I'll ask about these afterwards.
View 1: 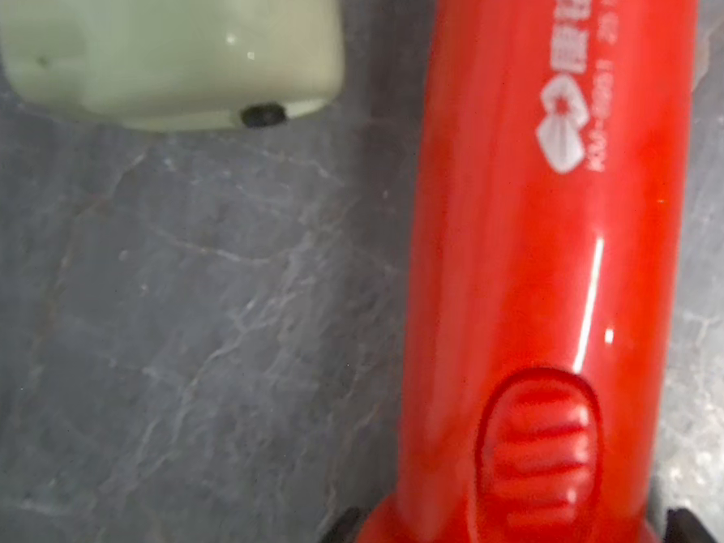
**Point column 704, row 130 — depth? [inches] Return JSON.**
{"result_in": 3.3}

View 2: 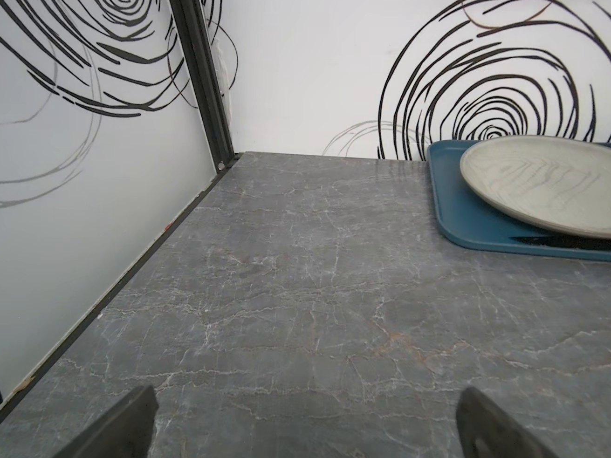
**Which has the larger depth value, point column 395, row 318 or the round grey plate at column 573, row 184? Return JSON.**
{"result": "round grey plate at column 573, row 184"}

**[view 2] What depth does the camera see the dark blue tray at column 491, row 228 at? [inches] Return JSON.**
{"result_in": 12.6}

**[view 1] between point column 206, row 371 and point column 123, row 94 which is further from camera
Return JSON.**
{"result": "point column 206, row 371"}

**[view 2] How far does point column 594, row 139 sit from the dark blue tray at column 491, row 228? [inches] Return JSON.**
{"result_in": 9.8}

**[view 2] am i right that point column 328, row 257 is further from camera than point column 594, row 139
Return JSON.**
{"result": false}

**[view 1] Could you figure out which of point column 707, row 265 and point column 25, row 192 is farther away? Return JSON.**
{"result": "point column 25, row 192"}

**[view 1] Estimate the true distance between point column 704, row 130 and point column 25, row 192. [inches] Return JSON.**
{"result_in": 4.7}

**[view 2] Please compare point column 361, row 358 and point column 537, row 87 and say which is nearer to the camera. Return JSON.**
{"result": "point column 361, row 358"}

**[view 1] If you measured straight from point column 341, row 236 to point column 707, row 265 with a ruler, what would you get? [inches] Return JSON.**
{"result_in": 2.6}

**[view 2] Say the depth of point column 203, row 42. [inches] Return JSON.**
{"result_in": 18.2}

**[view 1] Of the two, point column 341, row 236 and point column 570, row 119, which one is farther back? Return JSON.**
{"result": "point column 341, row 236"}

